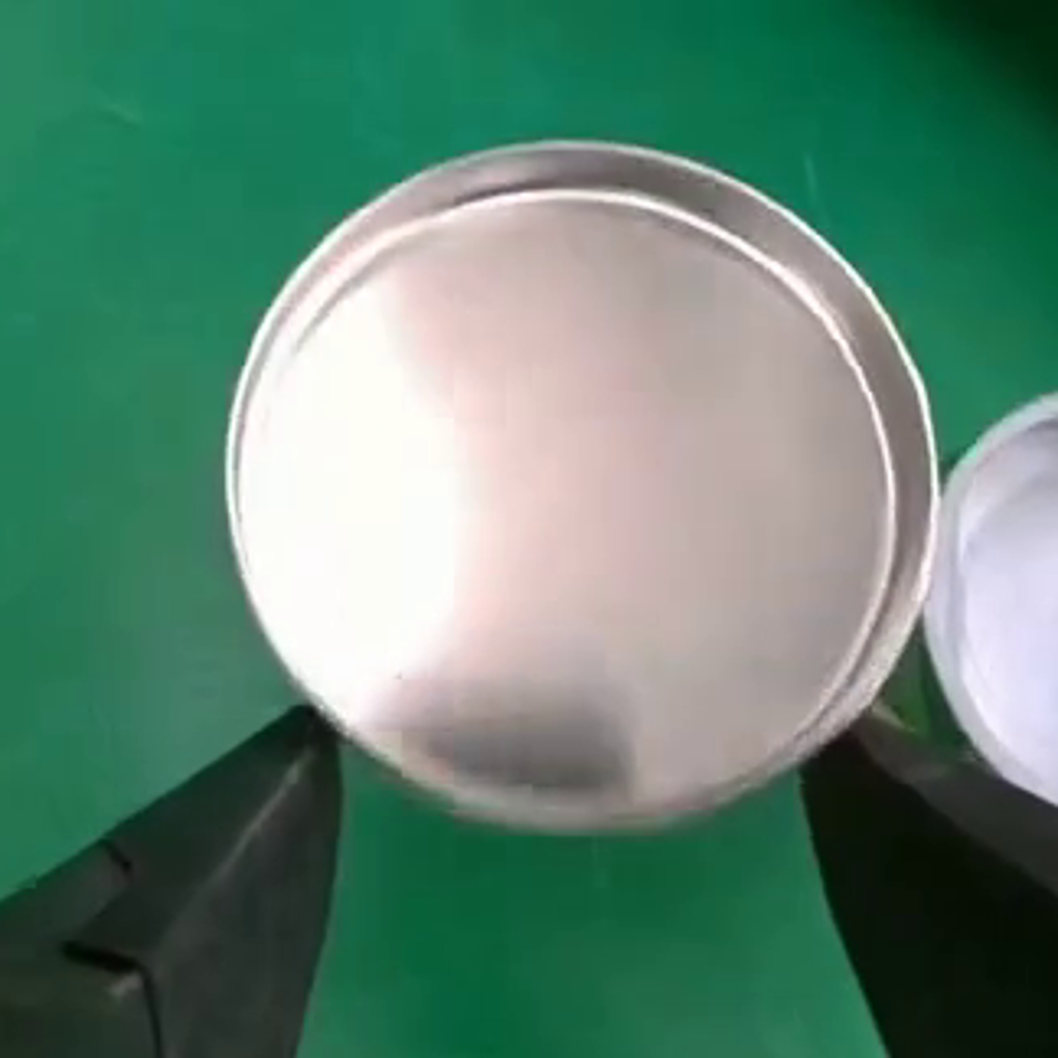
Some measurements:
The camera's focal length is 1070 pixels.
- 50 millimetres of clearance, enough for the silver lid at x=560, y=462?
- Nope.
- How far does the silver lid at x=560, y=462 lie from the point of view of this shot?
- 106 millimetres.
